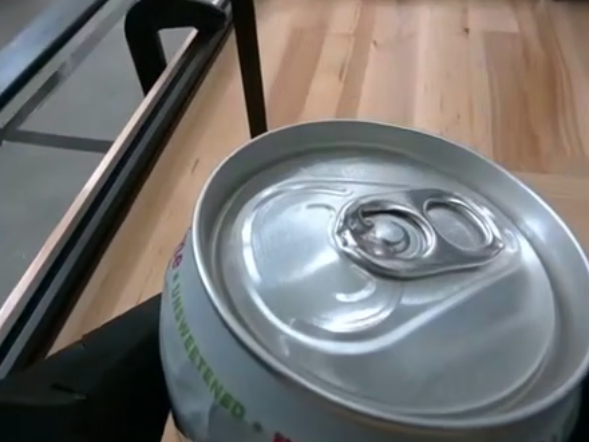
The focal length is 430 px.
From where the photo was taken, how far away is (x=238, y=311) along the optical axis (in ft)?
0.21

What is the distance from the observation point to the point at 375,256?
73mm

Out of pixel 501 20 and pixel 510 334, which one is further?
pixel 501 20

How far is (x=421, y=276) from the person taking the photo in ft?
0.23

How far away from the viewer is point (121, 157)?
308mm

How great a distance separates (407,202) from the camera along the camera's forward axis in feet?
0.27

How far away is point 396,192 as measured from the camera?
85 mm

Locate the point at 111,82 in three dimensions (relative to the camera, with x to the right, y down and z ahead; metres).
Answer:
(-0.852, -0.645, 1.989)

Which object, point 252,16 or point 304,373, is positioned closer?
point 304,373

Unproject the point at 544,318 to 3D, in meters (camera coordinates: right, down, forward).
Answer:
(0.039, 0.015, 0.070)

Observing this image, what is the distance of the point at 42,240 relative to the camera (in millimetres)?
1402

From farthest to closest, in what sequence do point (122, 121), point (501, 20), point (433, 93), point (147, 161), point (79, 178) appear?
point (122, 121)
point (79, 178)
point (501, 20)
point (433, 93)
point (147, 161)

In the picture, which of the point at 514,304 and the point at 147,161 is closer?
the point at 514,304

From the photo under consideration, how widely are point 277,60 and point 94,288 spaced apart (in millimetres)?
266

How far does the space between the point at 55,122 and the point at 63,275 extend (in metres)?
1.86

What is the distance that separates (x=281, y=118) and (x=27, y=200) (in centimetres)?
151.5

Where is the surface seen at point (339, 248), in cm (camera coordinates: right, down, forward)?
(0.7, 0.5, 7.3)

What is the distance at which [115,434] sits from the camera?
66mm

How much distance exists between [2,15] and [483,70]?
3.04m

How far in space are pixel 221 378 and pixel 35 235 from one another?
1607 mm

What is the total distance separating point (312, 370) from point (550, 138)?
1.100 ft

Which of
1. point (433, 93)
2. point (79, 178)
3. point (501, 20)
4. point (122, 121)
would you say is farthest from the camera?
point (122, 121)

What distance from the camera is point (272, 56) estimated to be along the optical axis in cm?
41.5
